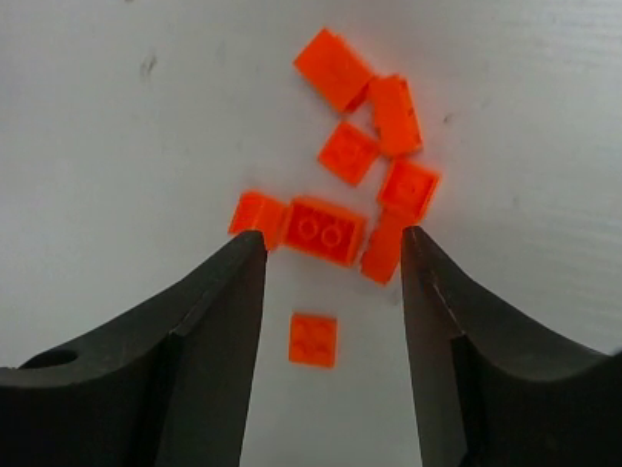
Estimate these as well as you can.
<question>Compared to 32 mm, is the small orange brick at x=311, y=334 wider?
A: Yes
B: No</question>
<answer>B</answer>
